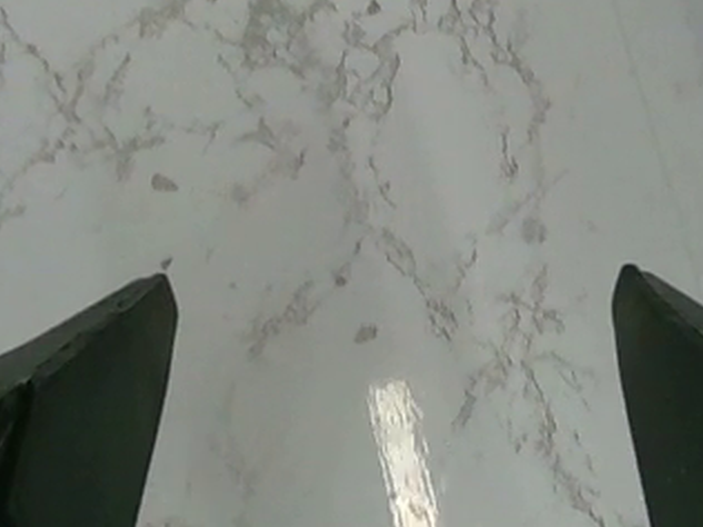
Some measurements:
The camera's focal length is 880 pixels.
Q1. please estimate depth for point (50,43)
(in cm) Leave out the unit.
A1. 35.7

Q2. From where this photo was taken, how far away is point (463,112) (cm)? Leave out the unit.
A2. 39.8

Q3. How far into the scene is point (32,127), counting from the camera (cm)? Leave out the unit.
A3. 35.0

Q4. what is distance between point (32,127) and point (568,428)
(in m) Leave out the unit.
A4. 0.259

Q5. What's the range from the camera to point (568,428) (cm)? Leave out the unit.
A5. 38.6

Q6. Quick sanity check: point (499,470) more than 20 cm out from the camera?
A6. Yes.

